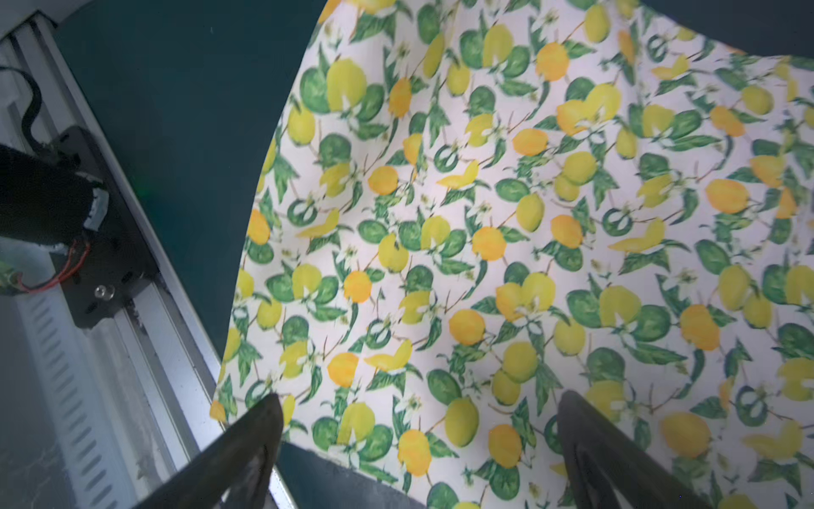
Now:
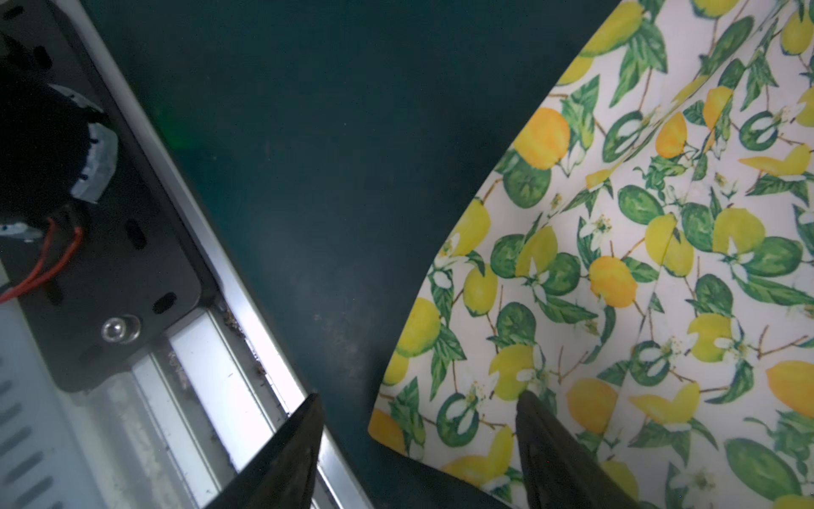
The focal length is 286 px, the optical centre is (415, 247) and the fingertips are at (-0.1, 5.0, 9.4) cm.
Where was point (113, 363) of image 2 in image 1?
[102, 312]
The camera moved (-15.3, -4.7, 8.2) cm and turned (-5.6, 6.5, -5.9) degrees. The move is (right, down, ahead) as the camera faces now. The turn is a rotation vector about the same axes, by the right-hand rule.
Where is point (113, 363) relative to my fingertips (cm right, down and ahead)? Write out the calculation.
Match in image 1: (102, 312)
Lens distortion: small
With the camera's turn undone = (102, 312) rotated by (5.6, -6.5, 5.9) degrees = (21, 252)
Parallax in y = 252 - 363 = -111 px
Pixels from centre = 252 - 247 = 5 px
Depth = (focal length * move down - pixels from centre * move ahead) / parallax = (286 * (-4.7) - 5 * 8.2) / (-111) = (-1344.2 - 41) / (-111) = -1385.2 / (-111) = 12.5 cm
Right of the camera ≈ -13.3 cm
Down from the camera ≈ 4.8 cm
Offset = (right, down, depth) - fingertips = (-13.3, 4.8, 12.5) - (-0.1, 5.0, 9.4) = (-13.2, -0.2, 3.1) cm
Would the fingertips close on that exact spot? no
